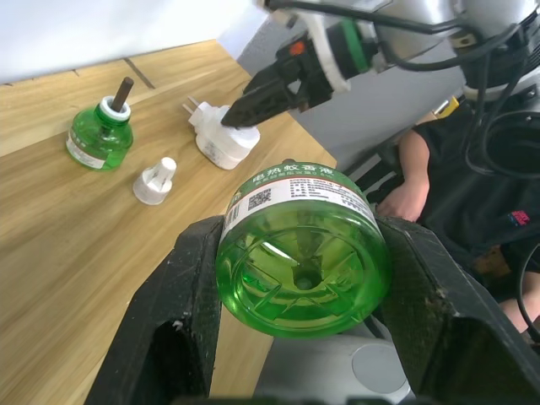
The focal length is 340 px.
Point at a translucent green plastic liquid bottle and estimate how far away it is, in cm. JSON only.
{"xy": [303, 245], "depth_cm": 7.9}
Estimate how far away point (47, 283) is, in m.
0.20
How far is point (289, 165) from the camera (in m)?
0.10
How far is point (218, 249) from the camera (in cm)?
8.3
